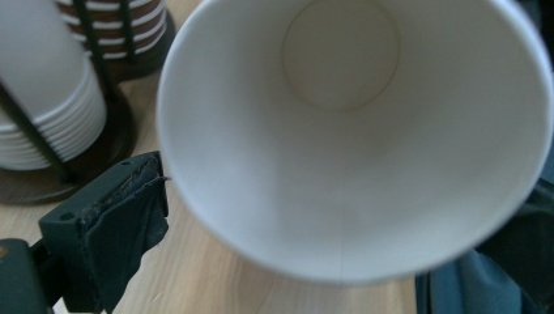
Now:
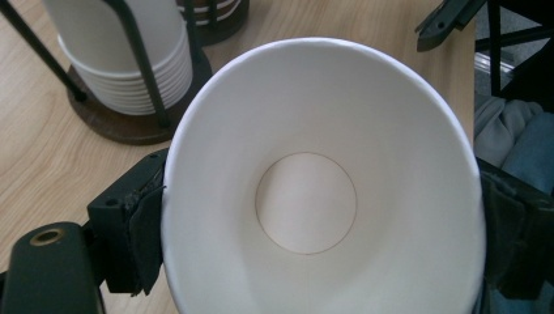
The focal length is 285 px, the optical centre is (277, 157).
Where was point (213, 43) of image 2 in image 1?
[135, 78]
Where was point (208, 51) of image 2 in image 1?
[128, 87]
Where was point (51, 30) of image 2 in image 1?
out of view
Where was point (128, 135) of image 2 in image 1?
[15, 196]
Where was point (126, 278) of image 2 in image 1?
on the gripper
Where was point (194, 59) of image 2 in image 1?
[108, 97]
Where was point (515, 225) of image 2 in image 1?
on the gripper
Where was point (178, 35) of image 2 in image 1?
[79, 75]
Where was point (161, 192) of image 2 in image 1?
on the gripper
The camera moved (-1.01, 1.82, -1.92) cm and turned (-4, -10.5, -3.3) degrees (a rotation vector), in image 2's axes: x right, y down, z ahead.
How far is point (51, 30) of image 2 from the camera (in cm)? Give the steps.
Match in image 1: out of view, so can't triangulate
Depth ≈ 23.9 cm
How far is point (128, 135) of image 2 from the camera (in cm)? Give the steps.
Match in image 1: (15, 196)
Lens distortion: small
Corrected for the turn = (15, 196) rotated by (4, 10.5, 3.3) degrees = (98, 160)
Parallax in x = 98 - 128 = -30 px
Pixels from centre = 98 - 277 = -179 px
Depth = (focal length * move right - pixels from centre * move ahead) / parallax = (285 * (-1.01) - (-179) * (-1.92)) / (-30) = (-287.85 - 343.68) / (-30) = -631.53 / (-30) = 21.1 cm
